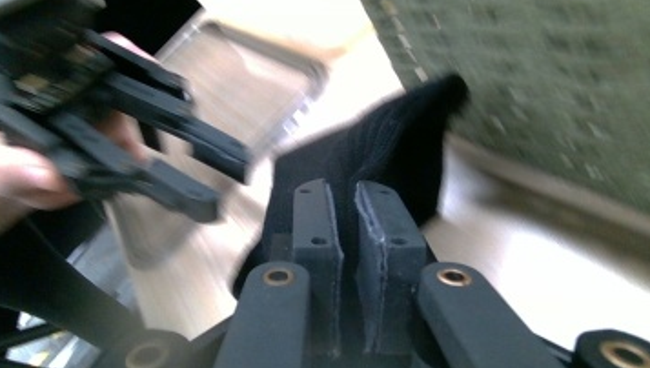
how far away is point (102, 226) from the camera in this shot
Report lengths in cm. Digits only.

160.1

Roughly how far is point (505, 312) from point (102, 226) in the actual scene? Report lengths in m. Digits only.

1.818

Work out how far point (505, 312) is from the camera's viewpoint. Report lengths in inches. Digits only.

2.4

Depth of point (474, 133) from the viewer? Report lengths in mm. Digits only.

187

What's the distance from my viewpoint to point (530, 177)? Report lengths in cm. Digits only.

17.2

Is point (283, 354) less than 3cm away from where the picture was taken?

no

